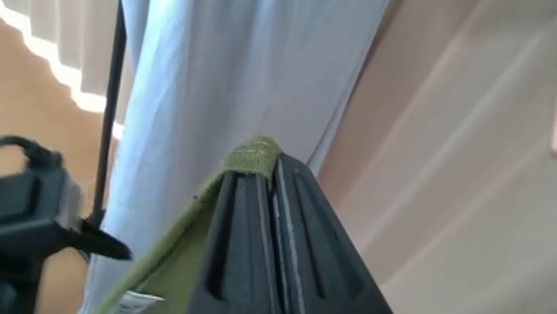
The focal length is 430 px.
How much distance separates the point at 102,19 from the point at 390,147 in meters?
0.769

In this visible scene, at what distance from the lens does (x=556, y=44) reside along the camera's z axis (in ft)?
1.923

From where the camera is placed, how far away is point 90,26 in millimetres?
1106

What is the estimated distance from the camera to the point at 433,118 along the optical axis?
704 millimetres

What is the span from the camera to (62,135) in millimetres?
1209

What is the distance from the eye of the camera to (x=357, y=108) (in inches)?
30.26

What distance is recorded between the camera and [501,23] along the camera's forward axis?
60.8 cm

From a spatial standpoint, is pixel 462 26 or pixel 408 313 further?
pixel 408 313

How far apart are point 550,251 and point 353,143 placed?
34.0cm

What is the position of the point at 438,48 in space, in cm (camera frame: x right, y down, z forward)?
(22.7, -15.4, 66.0)

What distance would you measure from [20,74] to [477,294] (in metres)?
1.377

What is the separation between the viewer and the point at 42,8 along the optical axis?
122.7cm

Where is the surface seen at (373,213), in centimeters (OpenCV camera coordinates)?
(17.5, 10.6, 83.3)

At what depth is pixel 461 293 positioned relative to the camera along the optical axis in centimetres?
79.8

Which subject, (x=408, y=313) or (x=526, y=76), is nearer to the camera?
(x=526, y=76)

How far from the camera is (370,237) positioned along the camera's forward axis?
0.857 metres

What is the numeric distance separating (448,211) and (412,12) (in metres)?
0.323

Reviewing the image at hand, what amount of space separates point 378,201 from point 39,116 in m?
0.996

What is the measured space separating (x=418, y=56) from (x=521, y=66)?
0.133 m

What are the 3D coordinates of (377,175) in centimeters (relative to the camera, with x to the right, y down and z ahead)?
(17.3, 3.4, 79.8)
